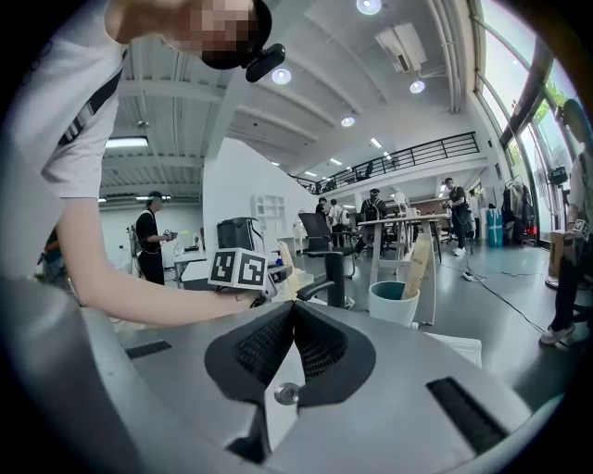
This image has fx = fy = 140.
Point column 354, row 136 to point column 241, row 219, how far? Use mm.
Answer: 6571 mm
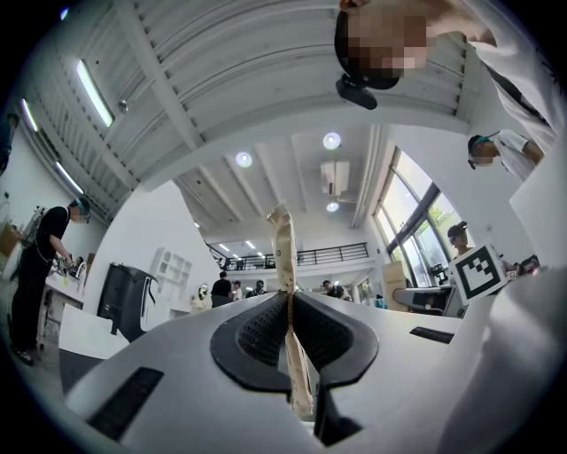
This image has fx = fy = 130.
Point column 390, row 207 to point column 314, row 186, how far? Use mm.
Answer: 3345 mm
